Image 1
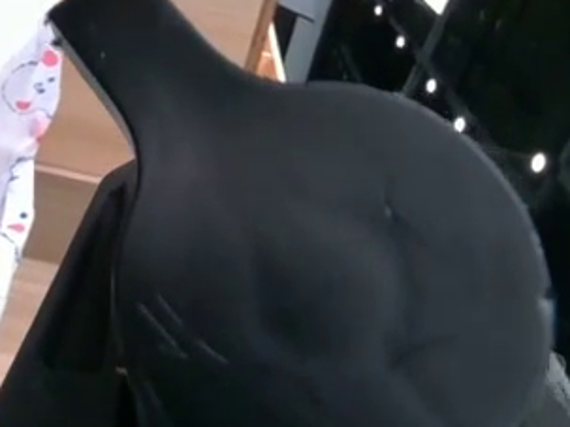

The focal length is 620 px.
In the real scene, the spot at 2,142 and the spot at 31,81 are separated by 80 millimeters, point to point.
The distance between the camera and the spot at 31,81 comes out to 374 millimeters.
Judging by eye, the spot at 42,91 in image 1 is 389 millimeters from the camera.
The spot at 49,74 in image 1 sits 377 millimeters from the camera.
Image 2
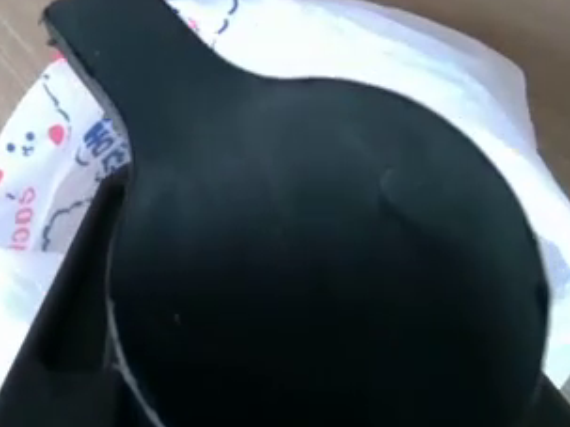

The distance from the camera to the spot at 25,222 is 331 millimeters.
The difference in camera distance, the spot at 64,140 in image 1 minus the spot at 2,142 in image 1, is 312 millimeters.
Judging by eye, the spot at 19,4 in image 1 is 273 millimeters from the camera.
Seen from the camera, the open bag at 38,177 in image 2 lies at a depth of 313 millimeters.
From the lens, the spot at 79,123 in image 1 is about 735 millimeters away.
